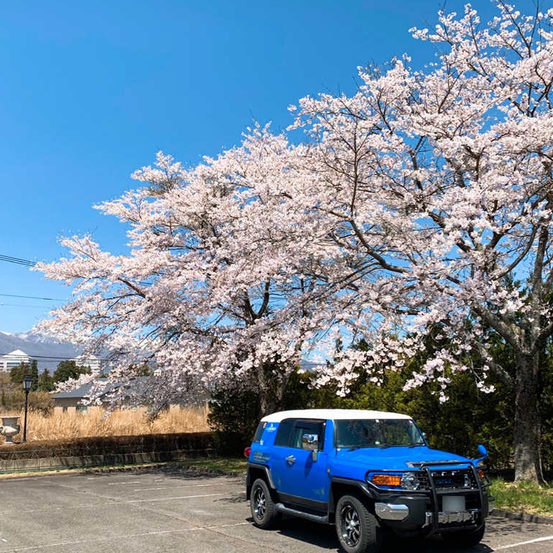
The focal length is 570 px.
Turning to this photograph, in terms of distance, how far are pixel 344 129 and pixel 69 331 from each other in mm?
11989

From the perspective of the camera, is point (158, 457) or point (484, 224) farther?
point (158, 457)

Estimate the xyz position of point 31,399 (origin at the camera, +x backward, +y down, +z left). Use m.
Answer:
(-43.06, 9.28, 18.53)

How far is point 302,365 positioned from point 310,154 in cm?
566

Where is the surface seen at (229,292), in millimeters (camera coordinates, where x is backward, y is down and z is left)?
(-15378, 440, 1279)

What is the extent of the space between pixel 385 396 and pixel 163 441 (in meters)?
11.5

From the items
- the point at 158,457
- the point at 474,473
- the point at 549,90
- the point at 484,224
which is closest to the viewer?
the point at 474,473

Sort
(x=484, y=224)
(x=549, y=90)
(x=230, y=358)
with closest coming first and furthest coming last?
(x=484, y=224)
(x=549, y=90)
(x=230, y=358)

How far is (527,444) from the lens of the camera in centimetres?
1232

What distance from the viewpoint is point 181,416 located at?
92.3 ft

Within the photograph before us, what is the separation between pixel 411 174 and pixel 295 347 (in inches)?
190

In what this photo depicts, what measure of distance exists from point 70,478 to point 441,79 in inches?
631

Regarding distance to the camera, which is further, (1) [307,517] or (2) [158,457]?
(2) [158,457]

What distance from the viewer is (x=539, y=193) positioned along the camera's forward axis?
11.9m

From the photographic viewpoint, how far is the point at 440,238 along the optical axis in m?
10.9

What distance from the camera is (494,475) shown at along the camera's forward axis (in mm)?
14165

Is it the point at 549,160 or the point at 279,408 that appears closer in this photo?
the point at 549,160

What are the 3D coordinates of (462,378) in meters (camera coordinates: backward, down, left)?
(-14.59, 2.62, -4.77)

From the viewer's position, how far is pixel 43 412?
96.7 ft

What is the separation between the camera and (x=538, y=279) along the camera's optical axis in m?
12.9

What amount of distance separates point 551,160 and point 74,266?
49.3ft

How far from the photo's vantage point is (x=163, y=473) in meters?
19.4

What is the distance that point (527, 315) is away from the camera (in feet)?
42.5
